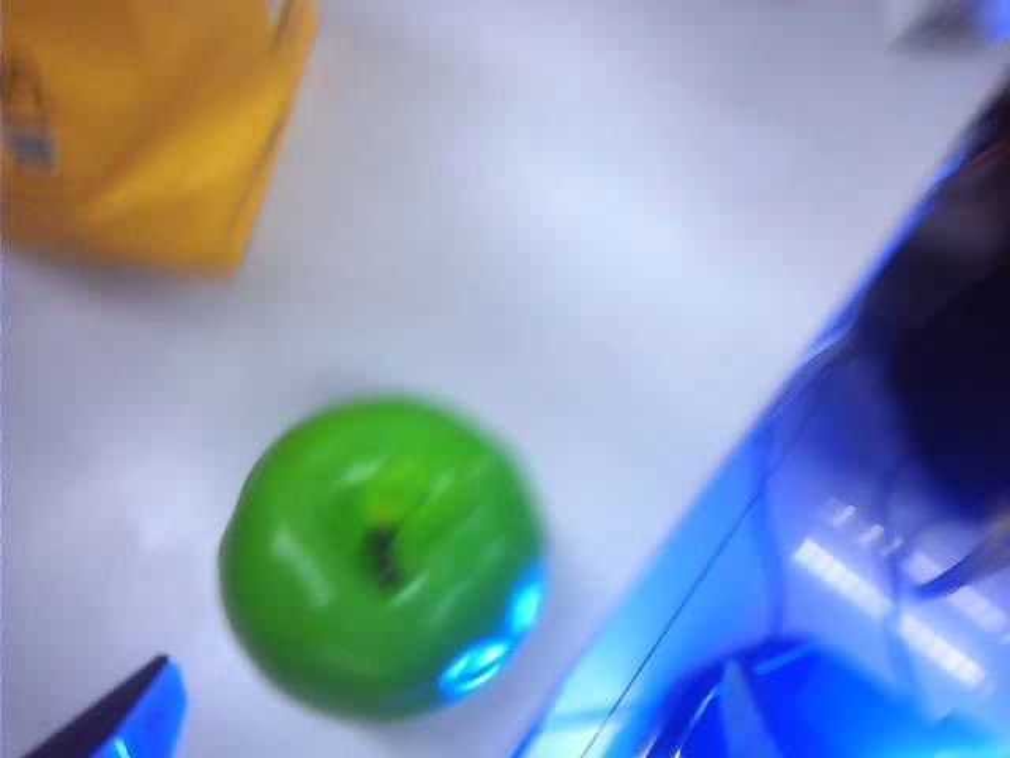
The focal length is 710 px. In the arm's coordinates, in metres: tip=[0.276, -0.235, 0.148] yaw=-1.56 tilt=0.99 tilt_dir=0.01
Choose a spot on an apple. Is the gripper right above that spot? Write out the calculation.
Apple: pixel (379, 553)
Going straight down, the gripper lands at: (475, 719)
Gap right in the picture ≈ -0.021 m
Gap up in the picture ≈ 0.028 m
Picture right, in the arm's axes = (cos(yaw), sin(yaw)) = (cos(-1.56), sin(-1.56)) = (0.011, -1.000)
Picture up, in the arm's axes = (-sin(yaw), cos(yaw)) = (1.000, 0.011)
Move = gap right × picture right + gap up × picture up = -0.021 × (0.011, -1.000) + 0.028 × (1.000, 0.011) = (0.028, 0.021) m
Goal = tip + move = (0.276, -0.235) + (0.028, 0.021) = (0.304, -0.214) m
Distance to move = √(0.028² + 0.021²) = 0.035 m
Lined up (within 0.02 m)? 0.035 ≥ 0.02, so no
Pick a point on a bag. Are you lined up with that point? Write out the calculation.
Bag: pixel (142, 127)
Going straight down, the gripper lands at: (475, 719)
Gap right in the picture ≈ -0.098 m
Gap up in the picture ≈ 0.144 m
Picture right, in the arm's axes = (cos(yaw), sin(yaw)) = (cos(-1.56), sin(-1.56)) = (0.011, -1.000)
Picture up, in the arm's axes = (-sin(yaw), cos(yaw)) = (1.000, 0.011)
Move = gap right × picture right + gap up × picture up = -0.098 × (0.011, -1.000) + 0.144 × (1.000, 0.011) = (0.143, 0.100) m
Goal = tip + move = (0.276, -0.235) + (0.143, 0.100) = (0.419, -0.135) m
Distance to move = √(0.143² + 0.100²) = 0.174 m
Lined up (within 0.02 m)? 0.174 ≥ 0.02, so no
